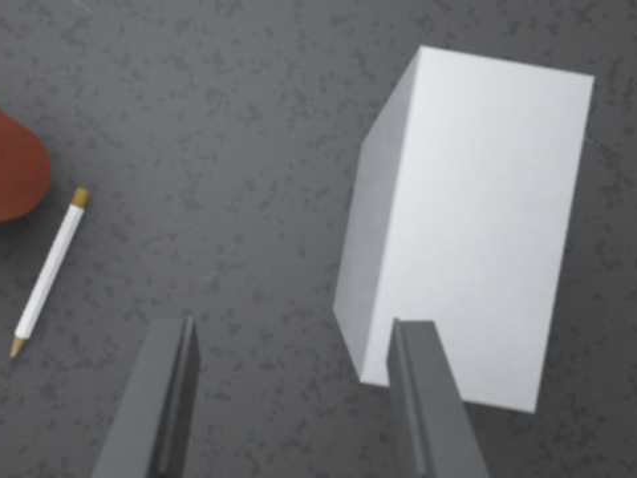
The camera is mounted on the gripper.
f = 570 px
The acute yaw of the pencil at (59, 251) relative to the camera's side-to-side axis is 67 degrees.
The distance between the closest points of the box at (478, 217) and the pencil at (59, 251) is 149 mm.
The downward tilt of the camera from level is 89 degrees.
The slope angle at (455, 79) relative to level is 0 degrees.
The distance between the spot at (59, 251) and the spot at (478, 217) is 251 mm.
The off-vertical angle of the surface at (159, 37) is 90 degrees.
